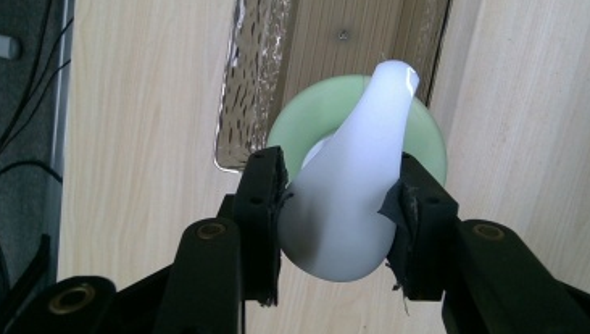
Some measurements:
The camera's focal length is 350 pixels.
Q1. Need depth of the point at (489,5) from the camera. Give it in inches. Reply in plain English.
A1. The point at (489,5) is at a depth of 11.4 in.

Q2. Need depth of the point at (76,178) from the camera. Give it in inches. Reply in plain English.
A2. The point at (76,178) is at a depth of 16.4 in.

Q3. Need depth of the point at (487,149) from the camera. Give it in inches. Reply in plain English.
A3. The point at (487,149) is at a depth of 12.1 in.

Q4. Need depth of the point at (16,228) from the camera. Give it in inches. Reply in plain English.
A4. The point at (16,228) is at a depth of 50.2 in.

Q5. Need depth of the point at (97,13) from the camera. Give it in inches. Reply in plain English.
A5. The point at (97,13) is at a depth of 14.8 in.

